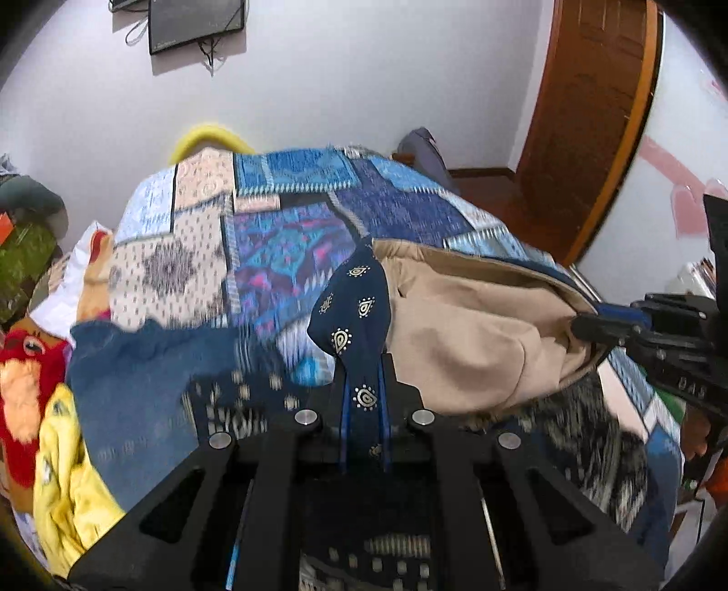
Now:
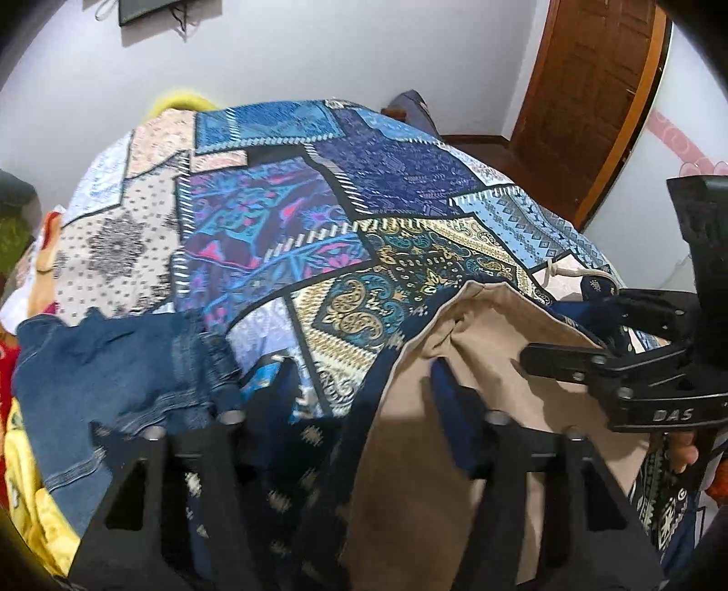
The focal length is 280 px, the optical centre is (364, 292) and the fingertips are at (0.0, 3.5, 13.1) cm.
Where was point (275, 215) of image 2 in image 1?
[310, 256]
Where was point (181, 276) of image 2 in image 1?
[234, 299]
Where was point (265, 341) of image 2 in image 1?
[306, 348]
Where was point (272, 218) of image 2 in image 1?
[308, 258]
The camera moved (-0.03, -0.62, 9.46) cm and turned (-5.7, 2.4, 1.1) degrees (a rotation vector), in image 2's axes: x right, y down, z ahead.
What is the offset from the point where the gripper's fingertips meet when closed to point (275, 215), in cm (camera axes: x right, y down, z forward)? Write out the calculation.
Match in image 1: (310, 256)
Lens distortion: too large to triangulate
Depth by eye ~ 25.9 cm
Right of the camera ~ -8.8 cm
Down from the camera ~ -7.6 cm
From the fingertips = (right, down, depth) - fingertips = (-8.8, -7.6, 25.9) - (0.0, 3.5, 13.1) = (-8.8, -11.1, 12.8) cm
Is that point where the fingertips would close? no
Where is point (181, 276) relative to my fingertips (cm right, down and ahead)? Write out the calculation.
Match in image 1: (234, 299)
Lens distortion: too large to triangulate
Depth by eye ~ 24.5 cm
Right of the camera ~ -19.0 cm
Down from the camera ~ -1.7 cm
From the fingertips = (right, down, depth) - fingertips = (-19.0, -1.7, 24.5) - (0.0, 3.5, 13.1) = (-19.0, -5.2, 11.4) cm
Is that point where the fingertips would close? no
